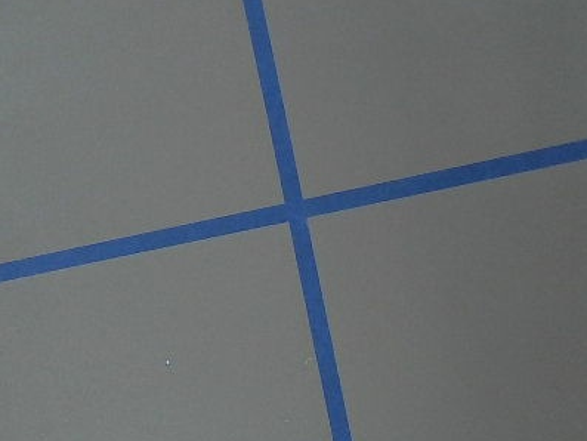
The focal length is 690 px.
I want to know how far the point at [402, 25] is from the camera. Its depth is about 37.6 cm.
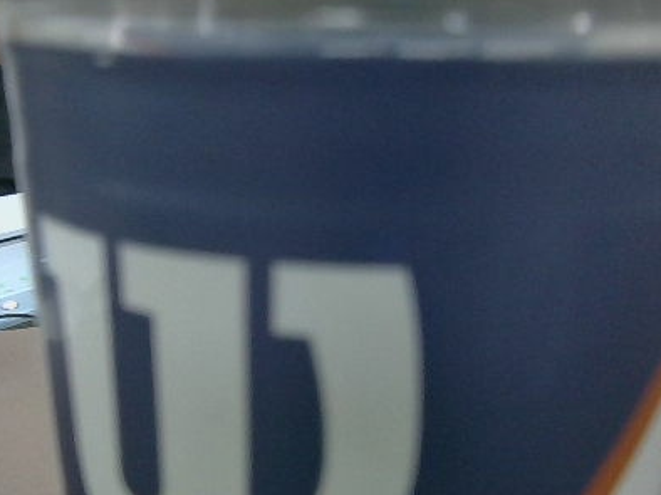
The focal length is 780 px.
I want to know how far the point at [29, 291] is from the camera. Its depth is about 77.1 cm.
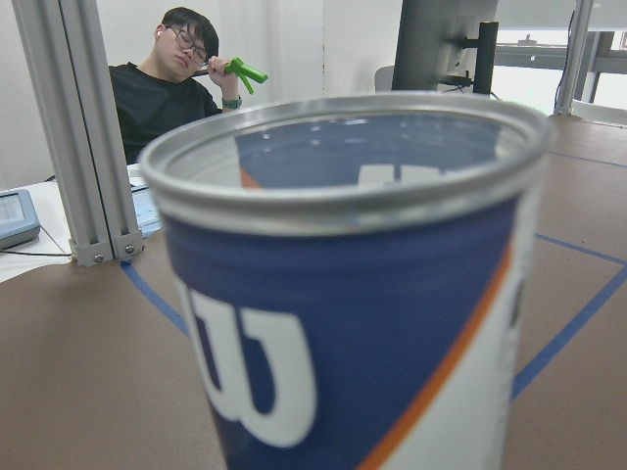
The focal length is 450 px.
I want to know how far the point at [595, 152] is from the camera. Its depth is about 88.0 cm.
